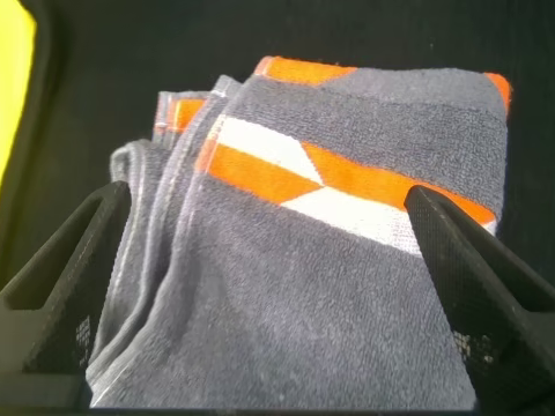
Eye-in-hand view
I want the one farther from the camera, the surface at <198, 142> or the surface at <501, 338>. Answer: Of the surface at <198, 142> and the surface at <501, 338>, the one with the larger depth is the surface at <198, 142>.
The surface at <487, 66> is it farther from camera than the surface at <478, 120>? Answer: Yes.
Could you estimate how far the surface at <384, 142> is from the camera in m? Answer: The surface at <384, 142> appears at a camera distance of 0.177 metres.
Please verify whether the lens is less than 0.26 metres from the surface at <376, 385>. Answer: Yes.
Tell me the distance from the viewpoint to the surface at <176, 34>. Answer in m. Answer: The camera sees the surface at <176, 34> at a depth of 0.220 metres.
